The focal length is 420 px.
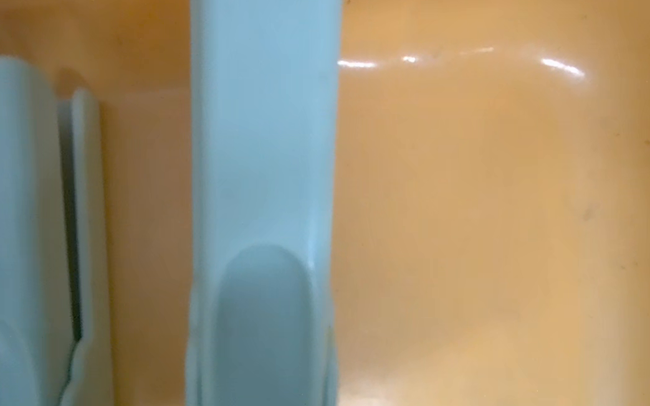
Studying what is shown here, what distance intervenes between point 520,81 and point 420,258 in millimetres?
53

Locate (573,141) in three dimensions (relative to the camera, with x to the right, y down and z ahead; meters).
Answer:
(0.067, -0.016, 0.127)

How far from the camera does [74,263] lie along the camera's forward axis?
9.5 cm

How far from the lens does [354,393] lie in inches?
4.82

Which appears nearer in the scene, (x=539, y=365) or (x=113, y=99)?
(x=113, y=99)

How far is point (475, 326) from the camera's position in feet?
0.41

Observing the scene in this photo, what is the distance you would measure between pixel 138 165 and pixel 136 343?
0.05m

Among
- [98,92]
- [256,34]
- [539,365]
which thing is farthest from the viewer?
[539,365]

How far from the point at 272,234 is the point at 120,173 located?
0.07m

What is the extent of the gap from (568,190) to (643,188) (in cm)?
1.8

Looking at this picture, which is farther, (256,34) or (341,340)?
(341,340)

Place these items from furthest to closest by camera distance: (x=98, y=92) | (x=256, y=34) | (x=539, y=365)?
(x=539, y=365) > (x=98, y=92) > (x=256, y=34)

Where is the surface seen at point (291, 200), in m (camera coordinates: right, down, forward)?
(-0.006, 0.000, 0.062)

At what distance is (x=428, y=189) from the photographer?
0.12 m

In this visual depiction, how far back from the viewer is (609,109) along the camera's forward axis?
0.412 feet

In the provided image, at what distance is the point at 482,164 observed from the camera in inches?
4.83

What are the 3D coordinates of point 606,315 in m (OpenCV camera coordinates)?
(0.078, 0.030, 0.131)

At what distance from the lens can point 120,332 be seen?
0.11 metres

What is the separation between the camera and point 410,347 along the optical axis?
0.12m

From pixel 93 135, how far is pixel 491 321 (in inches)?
4.71

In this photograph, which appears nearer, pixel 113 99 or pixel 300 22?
pixel 300 22

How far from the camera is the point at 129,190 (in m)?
0.11

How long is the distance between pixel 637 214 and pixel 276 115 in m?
0.11
